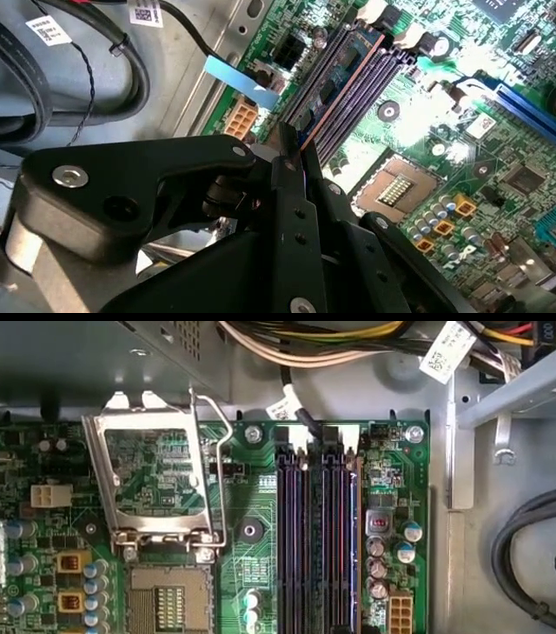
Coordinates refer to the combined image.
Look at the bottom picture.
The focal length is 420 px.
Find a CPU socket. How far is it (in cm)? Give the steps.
Location: (170, 606)
Edge pixels: (127, 609), (211, 609)
Size in pixels = 211 - 127 = 84 px
True size ~ 3.9 cm
Distance = focal length * true size / size in pixels = 420 * 3.9 / 84 = 19.5 cm
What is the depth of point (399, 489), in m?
0.187
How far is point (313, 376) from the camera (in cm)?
19.4
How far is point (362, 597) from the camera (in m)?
0.183
